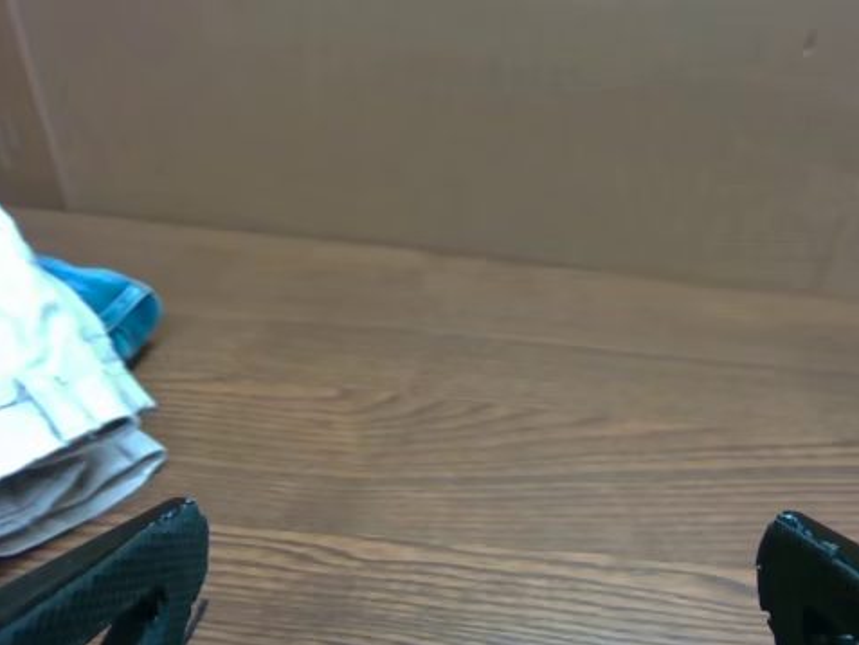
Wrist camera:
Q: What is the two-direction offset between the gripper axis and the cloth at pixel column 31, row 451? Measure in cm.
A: left 18.7 and down 7.9
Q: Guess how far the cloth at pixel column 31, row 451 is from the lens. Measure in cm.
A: 23.8
